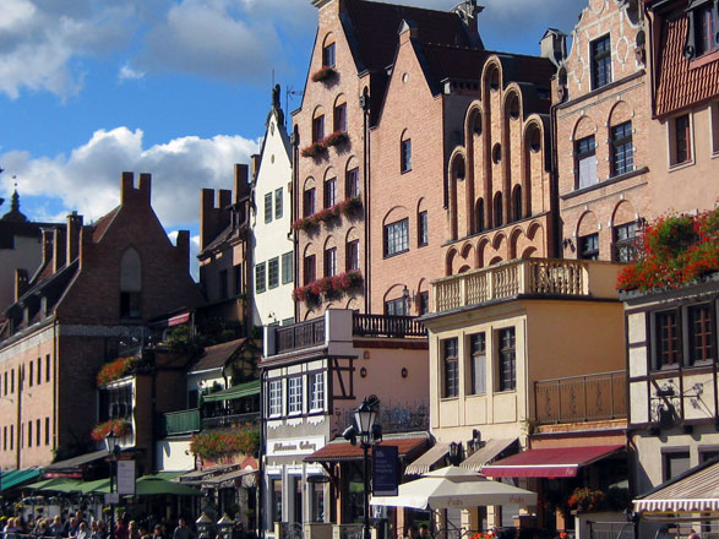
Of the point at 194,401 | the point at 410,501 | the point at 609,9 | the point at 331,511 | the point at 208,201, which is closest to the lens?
the point at 410,501

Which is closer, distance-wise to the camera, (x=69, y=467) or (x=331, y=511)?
(x=331, y=511)

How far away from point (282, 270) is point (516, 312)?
21906 mm

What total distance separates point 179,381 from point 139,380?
1663 millimetres

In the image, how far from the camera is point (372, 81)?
48.0 metres

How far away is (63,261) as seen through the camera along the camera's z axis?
7934cm

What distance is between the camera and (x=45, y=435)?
70532 mm

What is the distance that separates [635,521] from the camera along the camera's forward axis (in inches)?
1054

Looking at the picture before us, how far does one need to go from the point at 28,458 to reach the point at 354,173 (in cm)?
3246

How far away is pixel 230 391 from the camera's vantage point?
51633 millimetres

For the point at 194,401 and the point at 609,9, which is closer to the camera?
the point at 609,9

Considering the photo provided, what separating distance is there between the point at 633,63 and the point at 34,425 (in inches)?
1849

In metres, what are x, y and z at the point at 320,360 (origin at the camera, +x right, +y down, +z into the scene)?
(-1.17, 2.73, 43.41)

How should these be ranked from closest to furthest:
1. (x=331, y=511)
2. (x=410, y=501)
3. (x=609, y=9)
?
(x=410, y=501)
(x=609, y=9)
(x=331, y=511)

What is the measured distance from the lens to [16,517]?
53.9 meters

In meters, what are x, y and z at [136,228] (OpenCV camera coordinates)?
(-11.15, -2.07, 72.89)

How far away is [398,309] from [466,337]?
30.1 feet

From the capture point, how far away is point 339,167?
5010 centimetres

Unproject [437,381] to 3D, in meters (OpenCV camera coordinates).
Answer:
(2.09, 2.97, 38.36)

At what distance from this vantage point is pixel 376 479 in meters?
28.5

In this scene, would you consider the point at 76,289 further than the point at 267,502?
Yes

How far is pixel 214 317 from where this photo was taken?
63296 mm

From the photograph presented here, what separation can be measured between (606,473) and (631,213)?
264 inches
